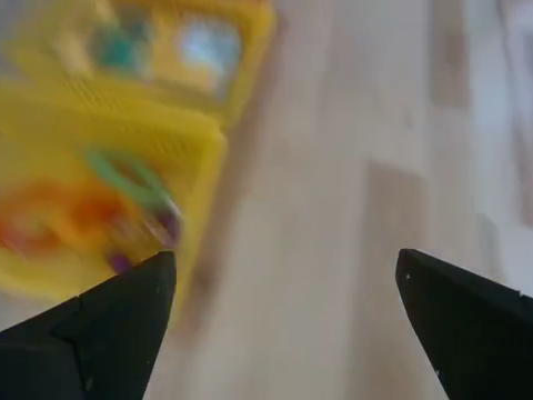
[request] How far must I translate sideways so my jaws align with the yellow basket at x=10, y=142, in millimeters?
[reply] Centering the tool tip on the yellow basket at x=10, y=142 calls for a sideways translation of 177 millimeters left.
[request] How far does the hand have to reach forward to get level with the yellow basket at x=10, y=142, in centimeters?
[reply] The approach depth from the fingertips to the yellow basket at x=10, y=142 is about 14.1 centimeters.
